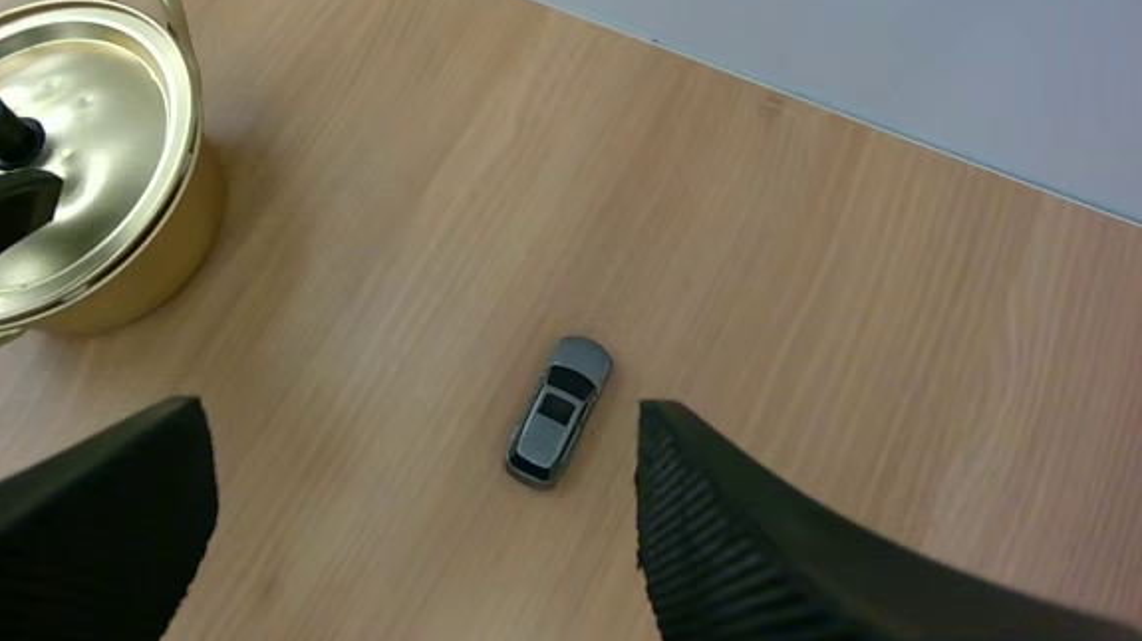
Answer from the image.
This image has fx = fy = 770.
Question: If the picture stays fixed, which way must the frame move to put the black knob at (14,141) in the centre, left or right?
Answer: Left

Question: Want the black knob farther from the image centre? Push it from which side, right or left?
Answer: Right

